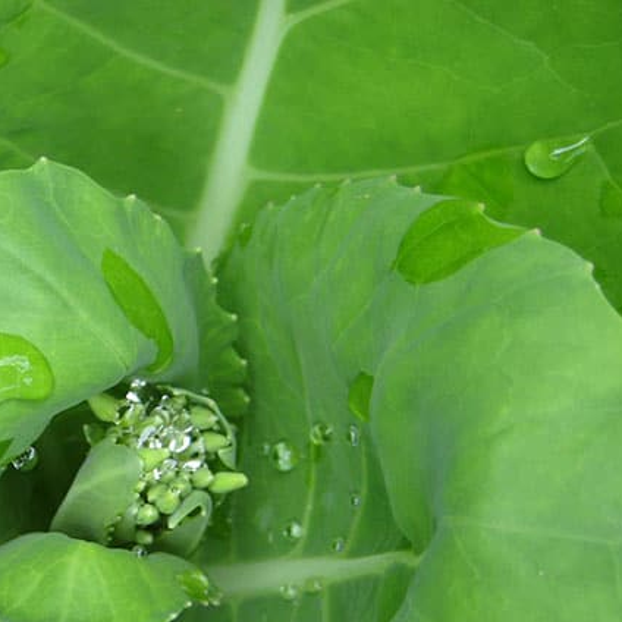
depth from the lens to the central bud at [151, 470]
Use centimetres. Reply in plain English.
Roughly 29.3 cm from the viewpoint.
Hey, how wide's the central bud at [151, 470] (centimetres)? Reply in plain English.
The central bud at [151, 470]: about 2.4 cm.
